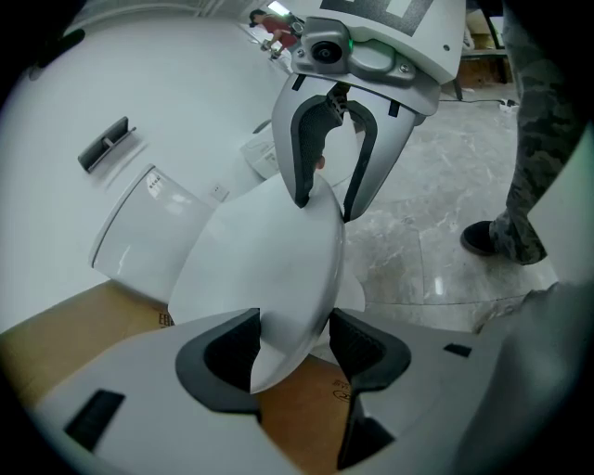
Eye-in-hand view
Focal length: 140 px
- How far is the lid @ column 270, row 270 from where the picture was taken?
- 12.0 cm
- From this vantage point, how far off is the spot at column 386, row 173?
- 9.1 cm
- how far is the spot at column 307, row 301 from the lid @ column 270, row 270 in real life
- 4.4 cm
